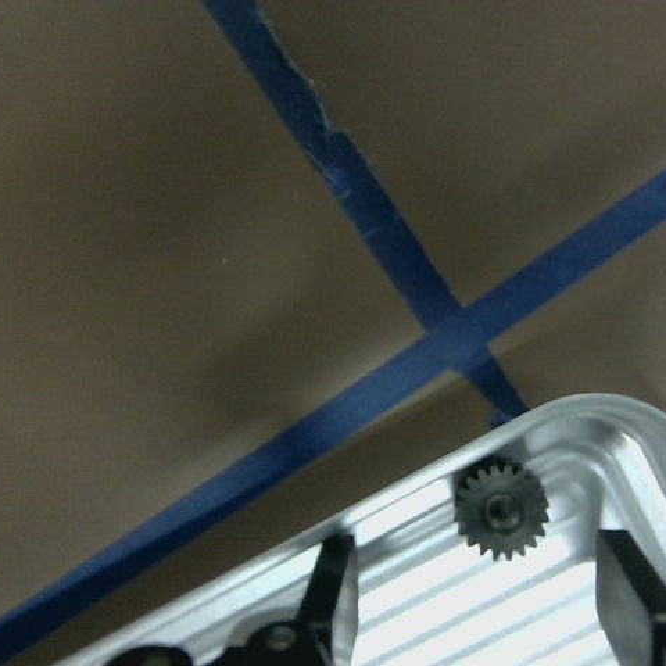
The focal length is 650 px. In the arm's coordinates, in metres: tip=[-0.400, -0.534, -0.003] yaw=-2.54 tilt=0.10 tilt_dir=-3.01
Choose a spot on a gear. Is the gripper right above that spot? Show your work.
Gear: pixel (500, 498)
Where the gripper would land: (472, 556)
Offset right in the picture: about 0.006 m
Offset up in the picture: about 0.020 m
Picture right, in the arm's axes = (cos(yaw), sin(yaw)) = (cos(-2.54), sin(-2.54)) = (-0.824, -0.566)
Picture up, in the arm's axes = (-sin(yaw), cos(yaw)) = (0.566, -0.824)
Move = offset right * picture right + offset up * picture up = 0.006 * (-0.824, -0.566) + 0.020 * (0.566, -0.824) = (0.006, -0.020) m
New position = tip + move = (-0.400, -0.534) + (0.006, -0.020) = (-0.394, -0.554) m
Length of the move = sqrt(0.006^2 + (-0.020)^2) = 0.021 m
Lined up (within 0.02 m)? 0.021 >= 0.02, so no
